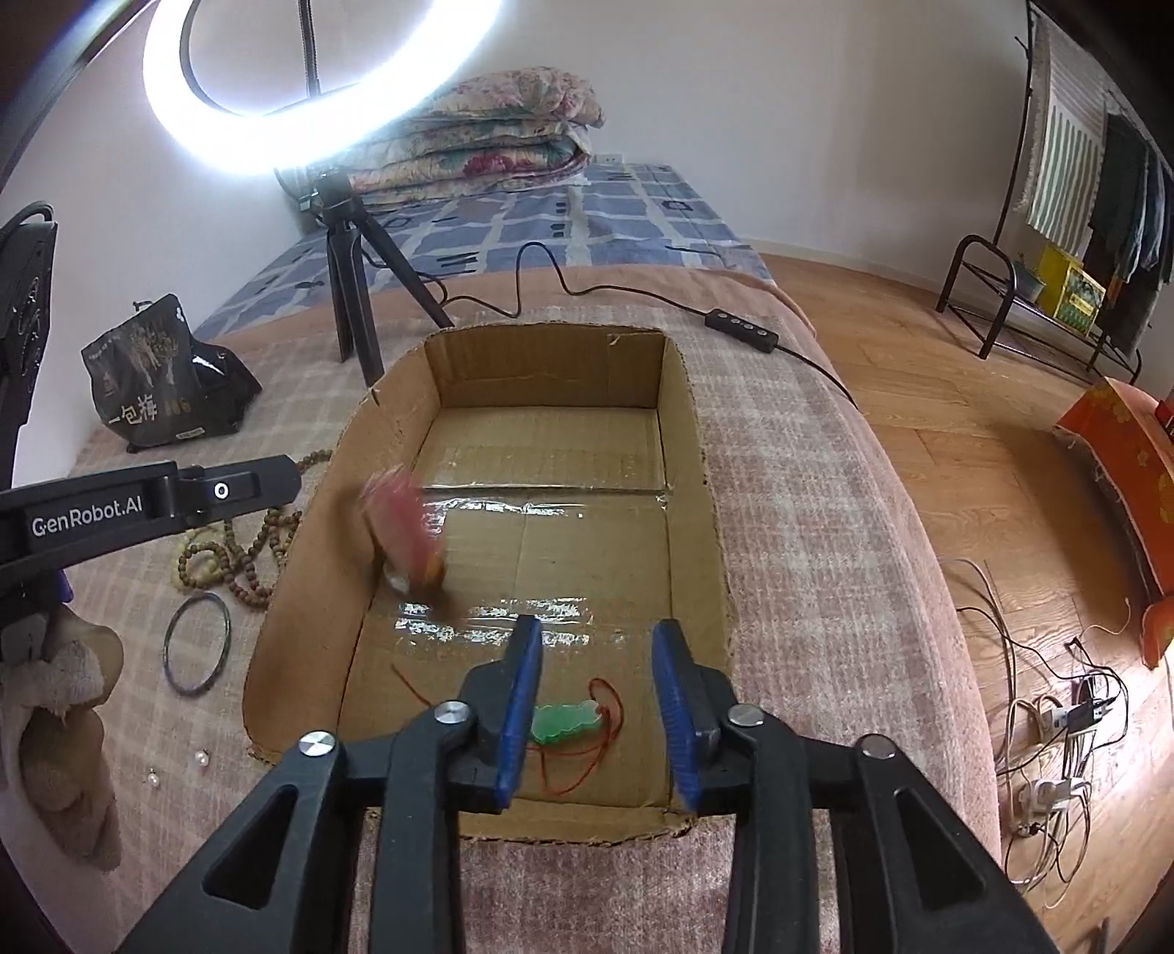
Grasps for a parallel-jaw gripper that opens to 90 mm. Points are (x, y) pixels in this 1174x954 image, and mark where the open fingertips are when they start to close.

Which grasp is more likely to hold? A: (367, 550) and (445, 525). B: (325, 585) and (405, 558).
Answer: A

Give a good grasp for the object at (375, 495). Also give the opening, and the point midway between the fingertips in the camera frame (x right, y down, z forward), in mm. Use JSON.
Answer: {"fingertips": [[365, 561], [448, 513]], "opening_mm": 48, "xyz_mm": [-89, 13, 206]}

